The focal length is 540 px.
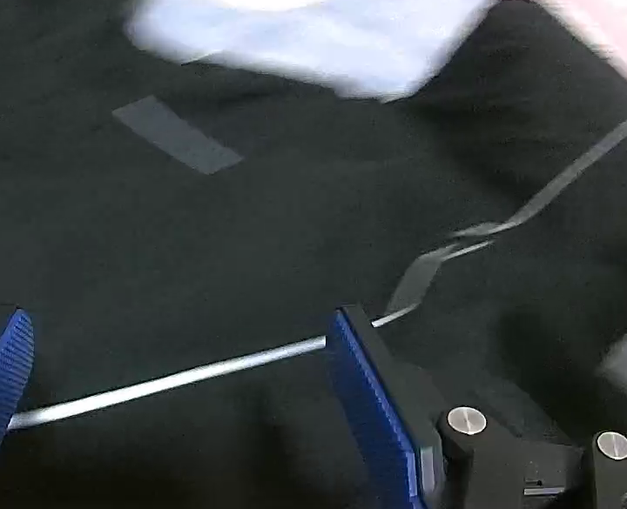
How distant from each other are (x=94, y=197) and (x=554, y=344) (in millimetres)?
235

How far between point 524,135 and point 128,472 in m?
0.265

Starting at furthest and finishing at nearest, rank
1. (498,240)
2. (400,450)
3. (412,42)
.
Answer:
(412,42) → (498,240) → (400,450)

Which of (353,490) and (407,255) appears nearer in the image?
(353,490)

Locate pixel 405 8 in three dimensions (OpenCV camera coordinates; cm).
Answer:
(10.6, -24.8, 52.1)

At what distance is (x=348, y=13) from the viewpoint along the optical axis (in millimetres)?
476

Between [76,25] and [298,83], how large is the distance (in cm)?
14.9

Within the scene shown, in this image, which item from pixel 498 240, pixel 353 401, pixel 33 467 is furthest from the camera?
pixel 498 240

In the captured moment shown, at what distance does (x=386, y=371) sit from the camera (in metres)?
0.097

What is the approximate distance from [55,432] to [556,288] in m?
0.236

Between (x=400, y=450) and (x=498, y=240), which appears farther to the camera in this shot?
(x=498, y=240)

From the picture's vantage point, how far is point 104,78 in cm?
28.5

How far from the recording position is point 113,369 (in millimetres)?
195

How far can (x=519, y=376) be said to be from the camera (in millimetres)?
247

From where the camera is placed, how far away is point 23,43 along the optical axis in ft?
0.912

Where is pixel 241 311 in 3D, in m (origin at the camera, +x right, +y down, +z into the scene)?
(-0.030, 0.024, 0.232)

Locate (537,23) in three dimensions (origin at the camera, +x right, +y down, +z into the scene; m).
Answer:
(0.147, -0.133, 0.296)

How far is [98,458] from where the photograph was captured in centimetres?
17.0

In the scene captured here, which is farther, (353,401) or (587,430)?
(587,430)

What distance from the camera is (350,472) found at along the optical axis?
0.199m

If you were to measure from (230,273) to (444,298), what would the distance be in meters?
0.105

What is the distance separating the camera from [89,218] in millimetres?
233

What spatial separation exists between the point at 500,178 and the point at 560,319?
0.096m
